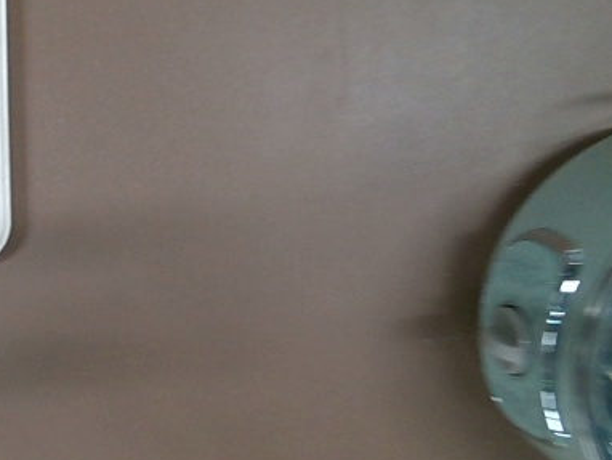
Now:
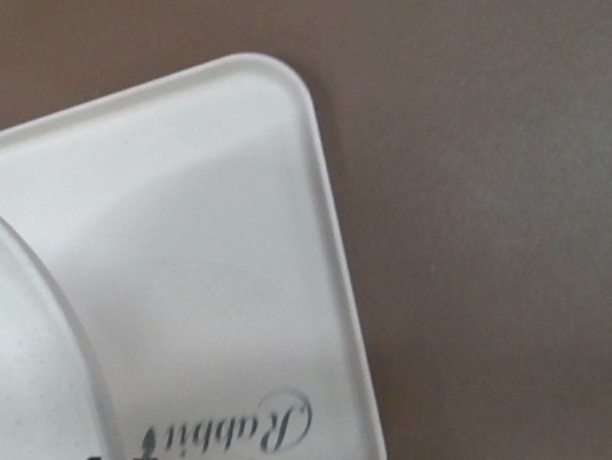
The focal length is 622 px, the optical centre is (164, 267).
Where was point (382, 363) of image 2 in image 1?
[22, 172]
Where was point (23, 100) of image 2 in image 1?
out of view
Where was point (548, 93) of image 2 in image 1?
[143, 27]
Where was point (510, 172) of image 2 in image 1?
[113, 71]
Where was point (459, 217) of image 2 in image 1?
[80, 91]
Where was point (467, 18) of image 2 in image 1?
out of view
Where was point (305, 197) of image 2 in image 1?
out of view
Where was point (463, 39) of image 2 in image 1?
out of view
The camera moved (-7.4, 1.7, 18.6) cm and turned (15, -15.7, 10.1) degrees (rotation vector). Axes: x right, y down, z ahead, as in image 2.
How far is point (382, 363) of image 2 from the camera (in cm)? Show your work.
Match in image 1: (22, 172)
Lens distortion: small
With the camera's turn undone = (22, 172) rotated by (-15, 15.7, -10.1) degrees = (195, 347)
Disparity in x = 195 - 382 = -187 px
Pixels from centre = 195 - 164 = 31 px
Depth = (focal length × move right - pixels from centre × move ahead) / disparity = (622 × (-7.4) - 31 × 18.6) / (-187) = (-4602.8 - 576.6) / (-187) = -5179.4 / (-187) = 27.7 cm
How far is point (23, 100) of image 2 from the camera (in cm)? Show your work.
Match in image 1: out of view, so can't triangulate
Estimated depth ≈ 34.3 cm
